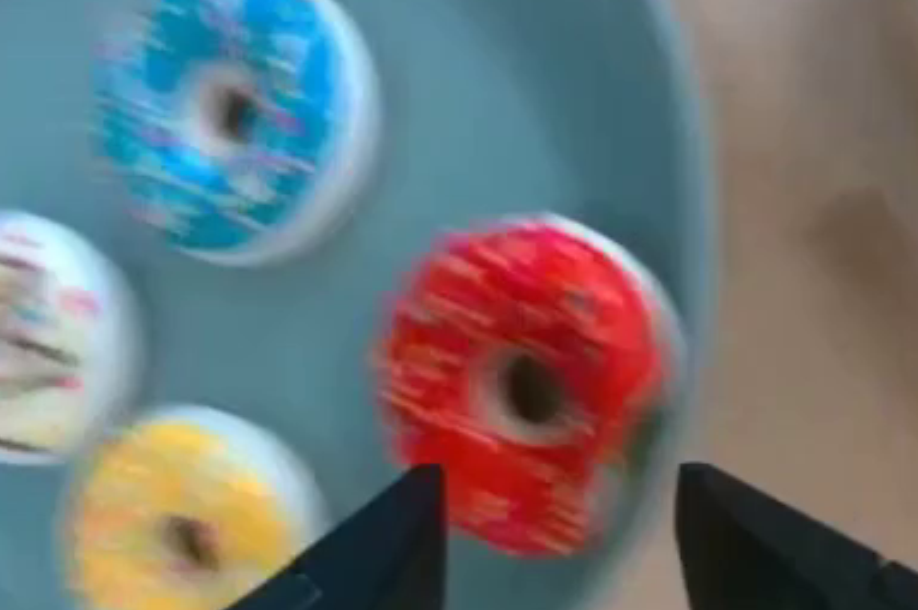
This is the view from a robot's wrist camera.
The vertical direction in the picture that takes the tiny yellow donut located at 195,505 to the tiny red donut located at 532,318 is up.
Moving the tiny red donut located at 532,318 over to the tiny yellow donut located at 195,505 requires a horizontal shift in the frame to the left.
